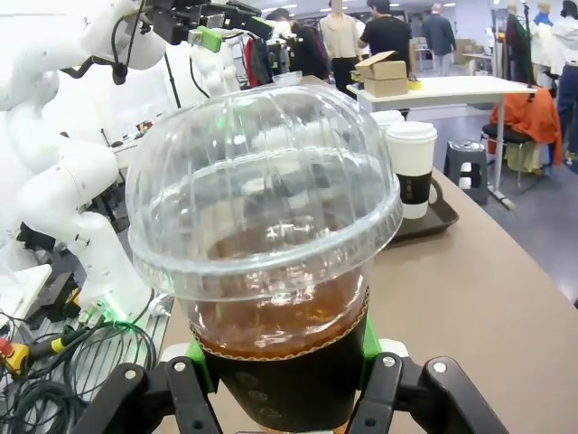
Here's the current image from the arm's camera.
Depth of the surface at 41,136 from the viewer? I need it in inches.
~22.0 inches
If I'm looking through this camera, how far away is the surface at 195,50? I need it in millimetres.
~1943 millimetres
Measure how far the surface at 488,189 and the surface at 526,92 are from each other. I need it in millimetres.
~872 millimetres
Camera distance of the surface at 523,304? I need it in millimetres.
~360 millimetres
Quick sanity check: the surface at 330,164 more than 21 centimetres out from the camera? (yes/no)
No
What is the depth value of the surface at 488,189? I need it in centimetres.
~218.1 centimetres
